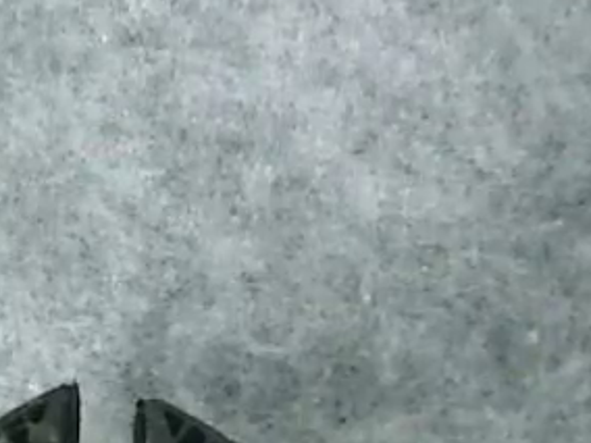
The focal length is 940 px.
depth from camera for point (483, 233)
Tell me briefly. About 0.151 metres from the camera.
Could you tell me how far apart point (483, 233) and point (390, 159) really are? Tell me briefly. Looks like 0.019 metres.
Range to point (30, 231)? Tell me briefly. 0.143 metres from the camera.
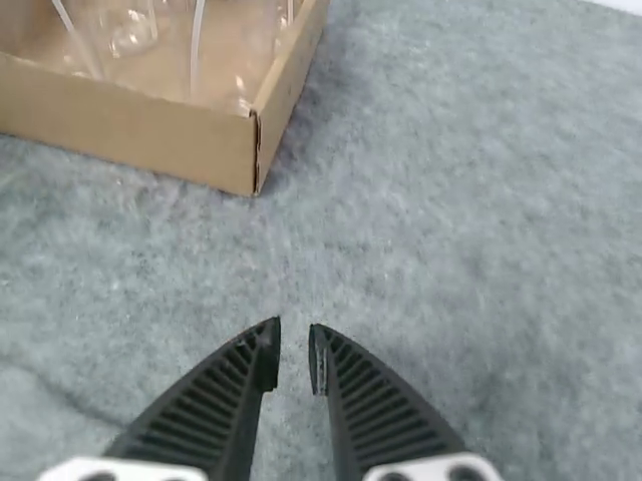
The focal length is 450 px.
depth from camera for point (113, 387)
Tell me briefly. About 0.165 metres from the camera.
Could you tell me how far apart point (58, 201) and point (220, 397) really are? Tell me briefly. Looks like 0.149 metres.
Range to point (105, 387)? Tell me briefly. 0.164 metres from the camera.
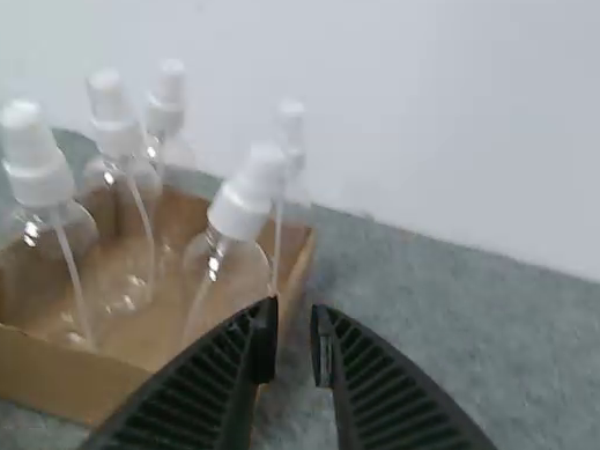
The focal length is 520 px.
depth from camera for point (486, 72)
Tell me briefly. About 0.440 metres from the camera.
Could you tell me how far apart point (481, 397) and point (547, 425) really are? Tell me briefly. Looks like 0.042 metres.
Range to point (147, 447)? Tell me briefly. 0.083 metres from the camera.
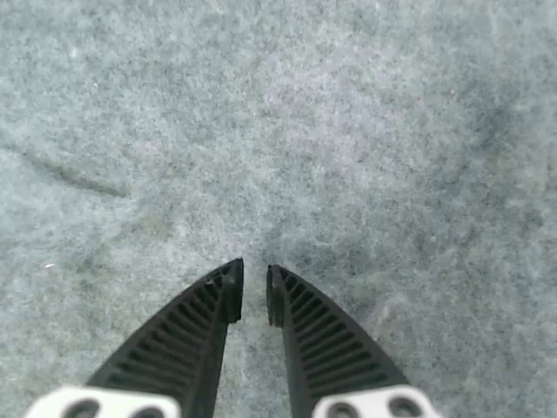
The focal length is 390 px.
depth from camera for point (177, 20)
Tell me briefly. About 0.153 metres from the camera.
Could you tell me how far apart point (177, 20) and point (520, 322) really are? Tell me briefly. Looks like 0.171 metres.
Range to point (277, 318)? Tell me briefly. 0.113 metres from the camera.
